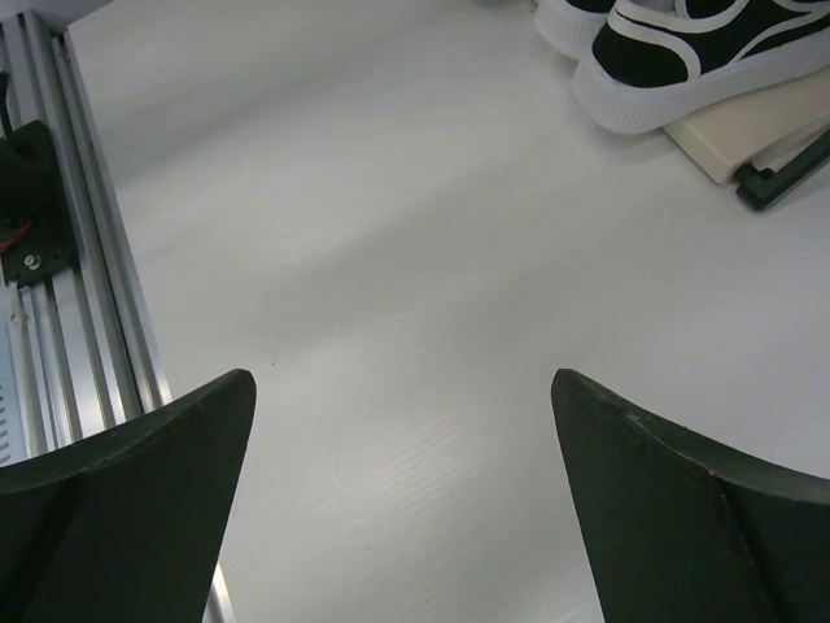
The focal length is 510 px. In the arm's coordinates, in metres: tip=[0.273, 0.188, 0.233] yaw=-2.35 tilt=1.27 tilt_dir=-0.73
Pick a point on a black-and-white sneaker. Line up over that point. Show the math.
Black-and-white sneaker: pixel (658, 65)
Where the gripper would land: (456, 465)
Offset right in the image ≈ 0.149 m
Offset up in the image ≈ 0.241 m
Image right, in the arm's axes = (cos(yaw), sin(yaw)) = (cos(-2.35), sin(-2.35)) = (-0.703, -0.711)
Image up, in the arm's axes = (-sin(yaw), cos(yaw)) = (0.711, -0.703)
Move = offset right * image right + offset up * image up = 0.149 * (-0.703, -0.711) + 0.241 * (0.711, -0.703) = (0.067, -0.275) m
Target = tip + move = (0.273, 0.188) + (0.067, -0.275) = (0.340, -0.087) m
Distance to move = sqrt(0.067^2 + (-0.275)^2) = 0.283 m
Lined up before the move (within 0.02 m)? 0.283 >= 0.02, so no
